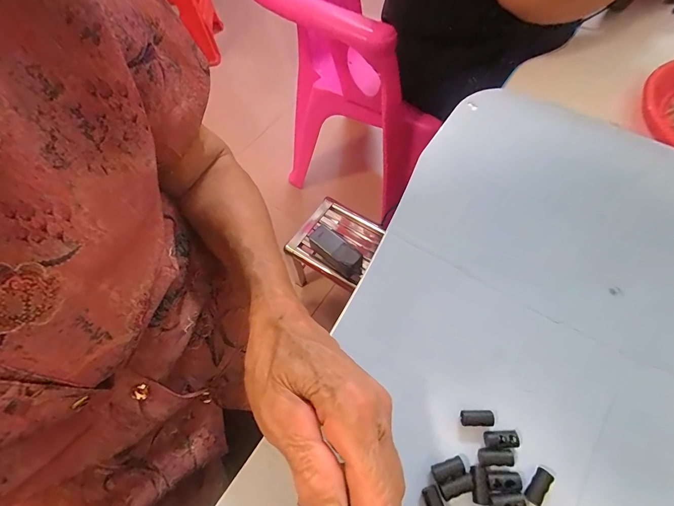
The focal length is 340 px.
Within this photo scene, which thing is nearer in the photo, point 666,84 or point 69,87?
point 69,87

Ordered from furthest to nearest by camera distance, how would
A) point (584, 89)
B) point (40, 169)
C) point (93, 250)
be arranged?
point (584, 89), point (93, 250), point (40, 169)

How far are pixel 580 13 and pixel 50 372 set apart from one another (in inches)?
25.59

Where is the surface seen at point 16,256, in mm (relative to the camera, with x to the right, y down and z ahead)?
(-141, 2, 150)

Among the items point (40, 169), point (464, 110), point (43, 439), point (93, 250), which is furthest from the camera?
point (464, 110)

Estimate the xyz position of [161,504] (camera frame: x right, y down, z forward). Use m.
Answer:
(-0.160, 0.229, 0.311)

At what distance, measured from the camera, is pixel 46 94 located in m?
0.15

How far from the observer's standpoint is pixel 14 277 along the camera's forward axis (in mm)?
152

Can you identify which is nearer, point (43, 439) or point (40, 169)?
point (40, 169)

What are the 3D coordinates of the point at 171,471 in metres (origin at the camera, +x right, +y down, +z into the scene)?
(-0.142, 0.186, 0.292)

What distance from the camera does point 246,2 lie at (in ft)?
7.54

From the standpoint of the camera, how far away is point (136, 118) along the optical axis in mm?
176

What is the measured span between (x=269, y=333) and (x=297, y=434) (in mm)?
56

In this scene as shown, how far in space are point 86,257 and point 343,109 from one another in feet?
2.59

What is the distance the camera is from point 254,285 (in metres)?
0.23

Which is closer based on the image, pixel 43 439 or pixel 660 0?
pixel 43 439

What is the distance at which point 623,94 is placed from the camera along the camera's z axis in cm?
53.1

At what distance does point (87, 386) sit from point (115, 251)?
90 millimetres

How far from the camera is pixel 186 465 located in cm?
29.6

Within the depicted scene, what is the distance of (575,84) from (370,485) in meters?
0.63

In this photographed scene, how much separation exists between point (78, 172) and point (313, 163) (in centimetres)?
113.1

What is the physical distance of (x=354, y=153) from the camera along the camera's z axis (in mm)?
1193

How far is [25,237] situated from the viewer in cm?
15.0
